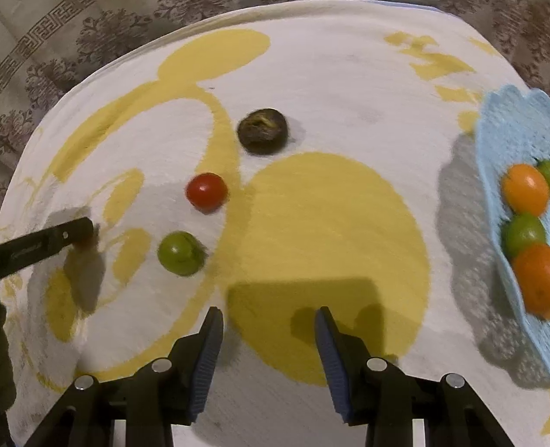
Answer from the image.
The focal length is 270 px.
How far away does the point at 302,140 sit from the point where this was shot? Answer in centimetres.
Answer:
19.7
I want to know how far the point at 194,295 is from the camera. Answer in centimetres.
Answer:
16.8
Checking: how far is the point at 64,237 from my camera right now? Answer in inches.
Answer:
6.4
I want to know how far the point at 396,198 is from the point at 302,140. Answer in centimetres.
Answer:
8.2
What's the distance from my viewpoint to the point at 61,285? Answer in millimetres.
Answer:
193
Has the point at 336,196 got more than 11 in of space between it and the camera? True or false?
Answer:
false
